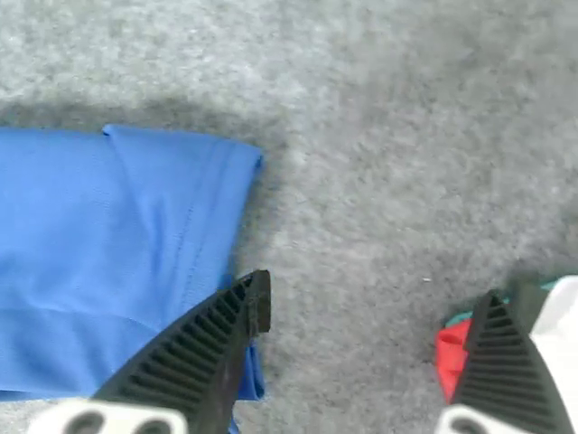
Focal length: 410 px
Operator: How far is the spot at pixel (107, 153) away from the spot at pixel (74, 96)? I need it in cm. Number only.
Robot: 2.9
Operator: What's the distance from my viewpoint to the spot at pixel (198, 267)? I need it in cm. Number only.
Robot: 16.6
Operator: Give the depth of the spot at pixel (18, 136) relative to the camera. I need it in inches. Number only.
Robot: 6.7
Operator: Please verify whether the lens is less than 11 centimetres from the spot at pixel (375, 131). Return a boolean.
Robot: false
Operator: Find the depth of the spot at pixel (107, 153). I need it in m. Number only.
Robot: 0.170
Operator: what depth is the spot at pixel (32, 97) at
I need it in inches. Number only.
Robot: 6.8
